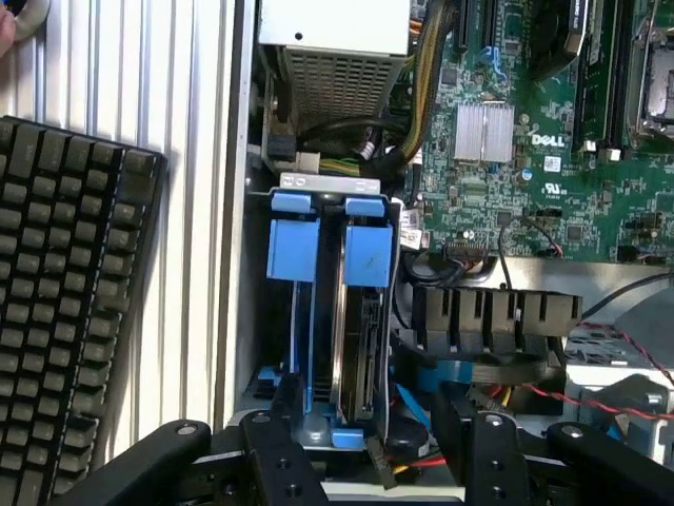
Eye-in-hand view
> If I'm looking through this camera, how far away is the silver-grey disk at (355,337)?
It's 19.7 cm away.
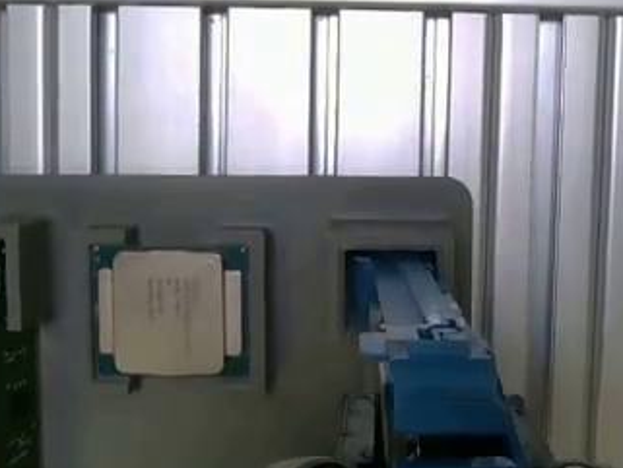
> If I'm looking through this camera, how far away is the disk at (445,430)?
It's 12.1 cm away.
